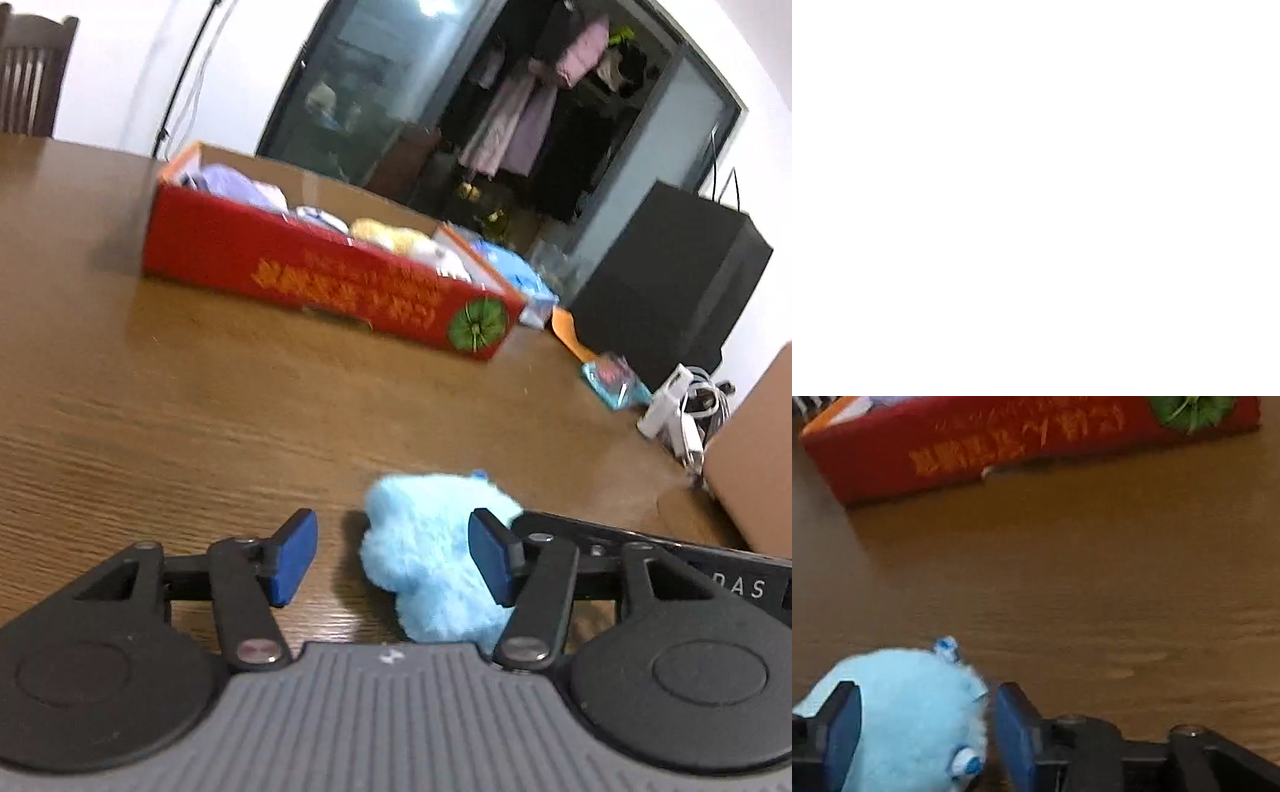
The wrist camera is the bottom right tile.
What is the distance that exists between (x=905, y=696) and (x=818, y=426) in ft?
1.062

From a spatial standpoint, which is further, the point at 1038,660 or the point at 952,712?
the point at 1038,660

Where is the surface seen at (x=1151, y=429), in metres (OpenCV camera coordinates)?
(0.072, -0.097, 0.314)

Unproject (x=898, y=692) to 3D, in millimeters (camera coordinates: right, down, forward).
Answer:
(-39, 28, 151)

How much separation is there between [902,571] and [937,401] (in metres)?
0.113

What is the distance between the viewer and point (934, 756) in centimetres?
14.3

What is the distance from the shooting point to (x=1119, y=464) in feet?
1.052

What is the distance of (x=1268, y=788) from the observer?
8.0 centimetres

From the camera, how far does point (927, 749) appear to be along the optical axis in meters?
0.143

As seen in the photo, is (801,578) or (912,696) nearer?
(912,696)

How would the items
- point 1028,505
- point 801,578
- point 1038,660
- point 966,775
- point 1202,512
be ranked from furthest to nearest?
point 801,578 > point 1028,505 > point 1202,512 > point 1038,660 > point 966,775

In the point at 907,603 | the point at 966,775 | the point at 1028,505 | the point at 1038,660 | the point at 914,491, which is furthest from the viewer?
the point at 914,491

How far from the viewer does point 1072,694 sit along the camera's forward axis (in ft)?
0.658

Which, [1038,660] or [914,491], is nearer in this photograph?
[1038,660]

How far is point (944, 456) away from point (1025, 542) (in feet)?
0.370

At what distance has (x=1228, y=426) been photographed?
0.985ft

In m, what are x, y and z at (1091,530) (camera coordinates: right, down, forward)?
(0.029, -0.032, 0.278)

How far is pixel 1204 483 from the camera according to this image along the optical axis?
0.276 metres

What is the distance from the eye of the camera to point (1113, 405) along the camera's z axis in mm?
309

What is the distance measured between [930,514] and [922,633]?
0.398 ft

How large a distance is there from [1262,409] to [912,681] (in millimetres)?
283

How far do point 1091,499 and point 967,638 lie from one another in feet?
0.364

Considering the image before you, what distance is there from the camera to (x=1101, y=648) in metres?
0.213
